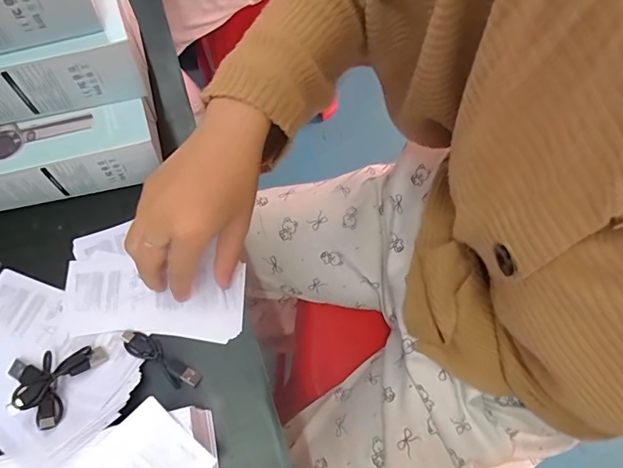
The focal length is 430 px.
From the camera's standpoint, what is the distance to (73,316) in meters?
0.317

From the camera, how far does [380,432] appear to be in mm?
447

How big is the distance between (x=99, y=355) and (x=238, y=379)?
101mm

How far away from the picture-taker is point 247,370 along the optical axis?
12.79 inches

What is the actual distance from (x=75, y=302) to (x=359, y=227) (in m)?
0.314

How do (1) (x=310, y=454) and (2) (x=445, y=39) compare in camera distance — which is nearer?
(2) (x=445, y=39)

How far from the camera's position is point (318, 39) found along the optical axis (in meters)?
0.336

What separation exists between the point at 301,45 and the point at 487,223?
187mm

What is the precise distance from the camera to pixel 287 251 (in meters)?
0.515

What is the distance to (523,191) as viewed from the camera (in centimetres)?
26.8

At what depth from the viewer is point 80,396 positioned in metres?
0.282

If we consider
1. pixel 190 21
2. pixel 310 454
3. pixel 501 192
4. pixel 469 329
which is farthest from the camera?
pixel 190 21

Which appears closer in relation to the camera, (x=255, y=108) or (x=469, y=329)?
(x=255, y=108)

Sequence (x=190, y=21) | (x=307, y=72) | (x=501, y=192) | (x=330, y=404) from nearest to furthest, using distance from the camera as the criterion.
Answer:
(x=501, y=192) < (x=307, y=72) < (x=330, y=404) < (x=190, y=21)

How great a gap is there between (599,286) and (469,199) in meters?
0.096

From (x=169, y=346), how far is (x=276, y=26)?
25.5 cm

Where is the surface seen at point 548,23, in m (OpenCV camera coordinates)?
(0.123, -0.109, 0.232)

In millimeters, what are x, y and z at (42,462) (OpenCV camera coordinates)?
(-161, 136, 250)

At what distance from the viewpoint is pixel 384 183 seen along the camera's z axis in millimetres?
530

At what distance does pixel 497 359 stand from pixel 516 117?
24.2 cm

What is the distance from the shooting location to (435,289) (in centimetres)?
41.4

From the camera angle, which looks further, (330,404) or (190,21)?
(190,21)

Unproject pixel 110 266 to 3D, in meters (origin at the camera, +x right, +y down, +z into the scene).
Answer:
(-0.160, 0.026, 0.336)
